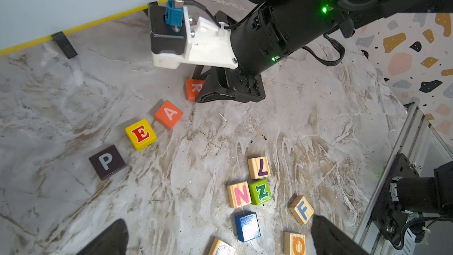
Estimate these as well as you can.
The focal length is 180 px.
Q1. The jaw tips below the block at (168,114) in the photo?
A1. Yes.

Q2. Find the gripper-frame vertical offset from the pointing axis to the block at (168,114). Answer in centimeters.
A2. 2 centimeters down.

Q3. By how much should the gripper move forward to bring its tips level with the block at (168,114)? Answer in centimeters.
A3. 18 centimeters.

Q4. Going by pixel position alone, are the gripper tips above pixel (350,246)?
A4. Yes.

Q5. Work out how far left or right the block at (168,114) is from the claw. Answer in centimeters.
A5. 8 centimeters to the left.

